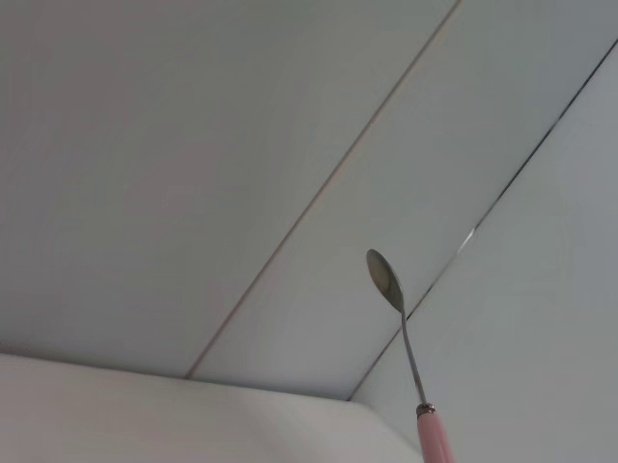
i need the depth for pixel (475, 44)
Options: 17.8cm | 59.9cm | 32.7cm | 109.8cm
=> 59.9cm
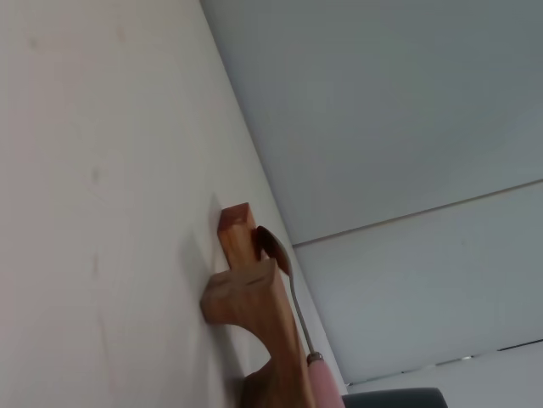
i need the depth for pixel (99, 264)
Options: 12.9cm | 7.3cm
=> 12.9cm
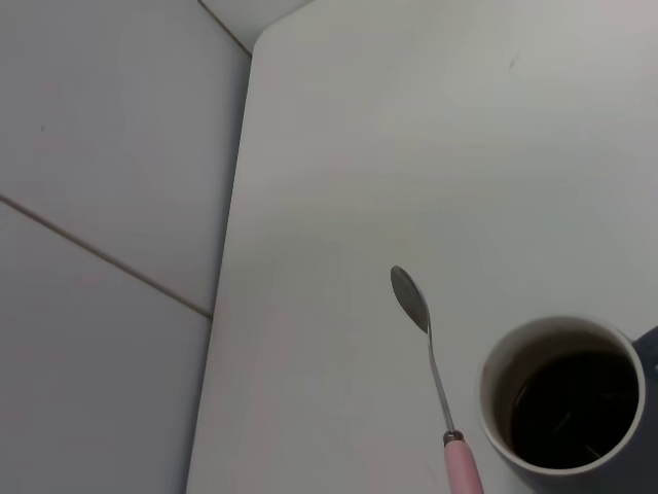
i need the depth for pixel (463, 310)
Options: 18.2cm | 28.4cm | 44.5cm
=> 44.5cm
